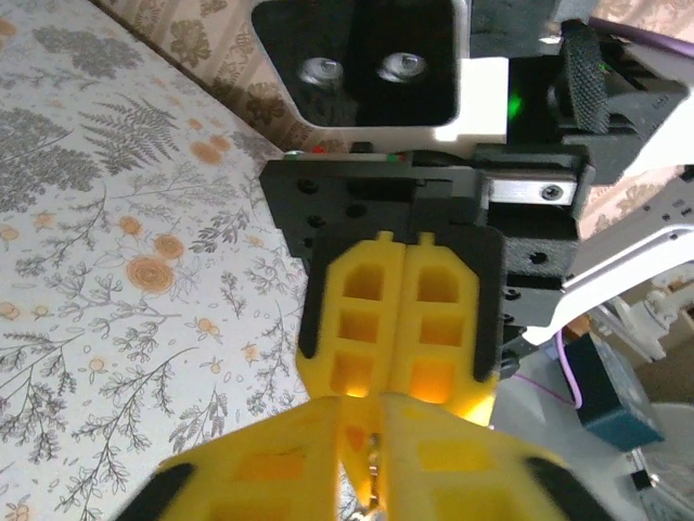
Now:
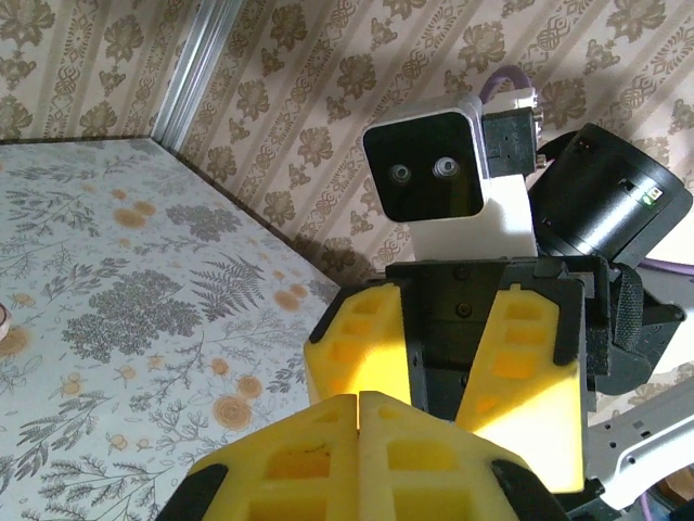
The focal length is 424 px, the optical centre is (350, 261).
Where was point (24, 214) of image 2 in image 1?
out of view
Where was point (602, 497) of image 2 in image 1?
[524, 335]
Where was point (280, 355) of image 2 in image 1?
[203, 213]
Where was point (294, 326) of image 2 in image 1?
[217, 181]
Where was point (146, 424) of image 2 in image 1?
[43, 290]
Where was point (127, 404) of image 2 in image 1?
[12, 269]
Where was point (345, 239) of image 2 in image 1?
[272, 85]
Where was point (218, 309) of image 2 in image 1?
[122, 161]
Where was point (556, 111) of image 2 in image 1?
out of view
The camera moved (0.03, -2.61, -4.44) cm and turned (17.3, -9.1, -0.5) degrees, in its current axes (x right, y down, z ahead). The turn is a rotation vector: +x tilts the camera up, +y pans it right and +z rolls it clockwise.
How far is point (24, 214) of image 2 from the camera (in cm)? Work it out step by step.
Match in image 1: out of view, so can't triangulate
Depth ≈ 46.8 cm
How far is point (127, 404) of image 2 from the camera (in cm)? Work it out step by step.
Match in image 1: (12, 269)
Lens distortion: small
Without the rotation = (12, 269) rotated by (-17.3, 9.1, 0.5) degrees = (97, 392)
Parallax in x = 97 - 127 = -30 px
Pixels from centre = 97 - 350 = -253 px
Depth = (focal length × move right - pixels from centre × move ahead) / parallax = (424 × 0.03 - (-253) × (-4.44)) / (-30) = (12.72 - 1123.32) / (-30) = -1110.6 / (-30) = 37.0 cm
